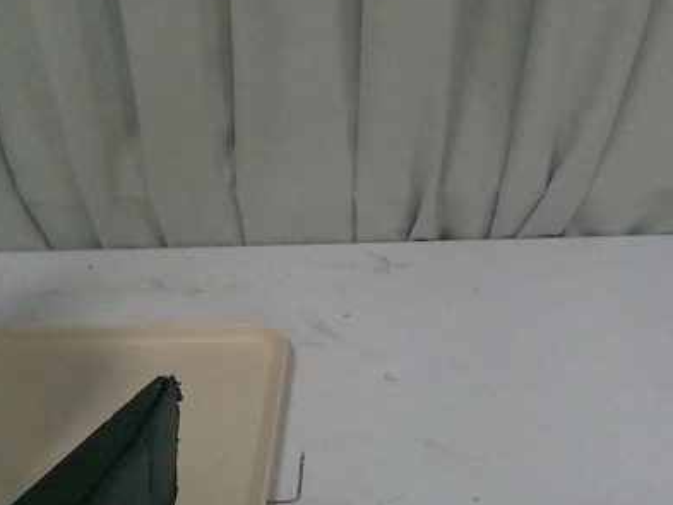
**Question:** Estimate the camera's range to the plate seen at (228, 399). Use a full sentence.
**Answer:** The range from the camera to the plate seen at (228, 399) is 18.5 inches.

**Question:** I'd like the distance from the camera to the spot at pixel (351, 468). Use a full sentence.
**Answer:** The spot at pixel (351, 468) sits 16.5 inches from the camera.

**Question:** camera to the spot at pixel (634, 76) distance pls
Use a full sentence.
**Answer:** Looking through the camera, the spot at pixel (634, 76) is about 19.8 inches away.

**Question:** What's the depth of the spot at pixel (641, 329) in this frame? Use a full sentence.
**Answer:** As far as I can tell, the spot at pixel (641, 329) is 20.3 inches from the camera.

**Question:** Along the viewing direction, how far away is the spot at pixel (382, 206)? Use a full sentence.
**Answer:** The distance from the camera to the spot at pixel (382, 206) is 23.2 inches.

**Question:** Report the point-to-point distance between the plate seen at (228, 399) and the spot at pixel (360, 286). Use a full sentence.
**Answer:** The distance from the plate seen at (228, 399) to the spot at pixel (360, 286) is 6.2 inches.

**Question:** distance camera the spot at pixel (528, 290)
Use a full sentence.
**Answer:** Seen from the camera, the spot at pixel (528, 290) lies at a depth of 22.1 inches.

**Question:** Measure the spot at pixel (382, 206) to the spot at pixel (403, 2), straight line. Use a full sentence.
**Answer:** The distance of the spot at pixel (382, 206) from the spot at pixel (403, 2) is about 7.3 inches.

